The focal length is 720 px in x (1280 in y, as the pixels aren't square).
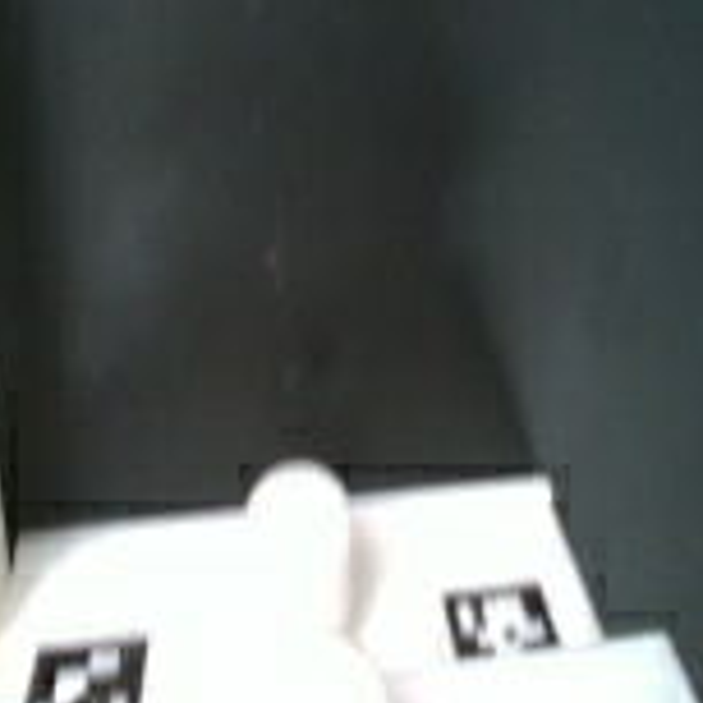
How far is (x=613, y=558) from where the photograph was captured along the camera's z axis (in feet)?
0.562

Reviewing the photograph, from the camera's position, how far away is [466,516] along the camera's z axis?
0.509 feet

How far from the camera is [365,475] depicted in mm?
157

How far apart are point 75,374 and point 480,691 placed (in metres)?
0.085

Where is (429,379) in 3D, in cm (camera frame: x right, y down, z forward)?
(1.7, 0.3, 15.3)

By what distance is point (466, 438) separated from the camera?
6.22 inches

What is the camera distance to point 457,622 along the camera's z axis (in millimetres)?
118

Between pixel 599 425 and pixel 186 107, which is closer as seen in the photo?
pixel 186 107

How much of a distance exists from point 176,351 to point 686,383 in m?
0.111

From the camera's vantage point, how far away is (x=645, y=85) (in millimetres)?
144

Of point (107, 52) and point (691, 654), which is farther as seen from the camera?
point (691, 654)

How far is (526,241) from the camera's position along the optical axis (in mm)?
148

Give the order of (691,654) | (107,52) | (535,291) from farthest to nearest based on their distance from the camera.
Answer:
(691,654), (535,291), (107,52)

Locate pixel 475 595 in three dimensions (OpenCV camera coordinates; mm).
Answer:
(21, 23, 122)

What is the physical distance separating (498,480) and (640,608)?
0.044 metres

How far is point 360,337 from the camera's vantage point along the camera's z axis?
0.488 feet

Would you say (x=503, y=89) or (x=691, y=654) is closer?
(x=503, y=89)

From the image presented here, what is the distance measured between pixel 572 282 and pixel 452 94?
36 mm

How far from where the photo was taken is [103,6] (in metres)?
0.127

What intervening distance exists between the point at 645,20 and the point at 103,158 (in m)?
0.103

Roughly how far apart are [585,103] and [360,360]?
5.3 centimetres

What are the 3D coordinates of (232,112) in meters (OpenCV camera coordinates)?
(-0.022, -0.025, 0.134)

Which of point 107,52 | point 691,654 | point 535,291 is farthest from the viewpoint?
point 691,654
